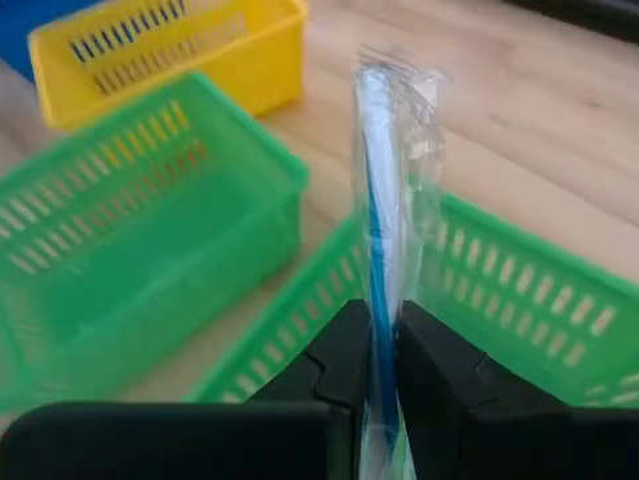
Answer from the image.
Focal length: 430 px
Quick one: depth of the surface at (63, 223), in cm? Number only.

23.6

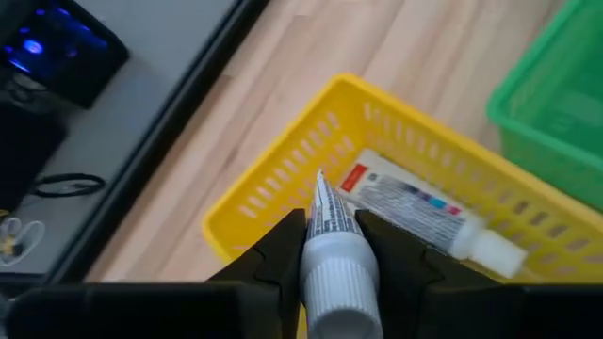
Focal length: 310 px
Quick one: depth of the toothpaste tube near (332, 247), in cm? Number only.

7.9

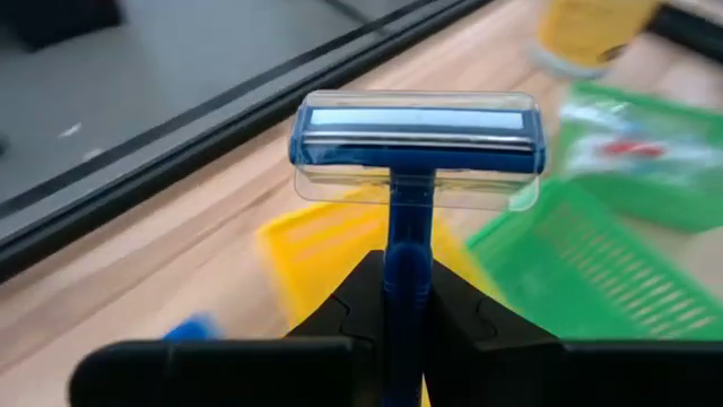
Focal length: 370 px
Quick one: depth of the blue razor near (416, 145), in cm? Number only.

5.7

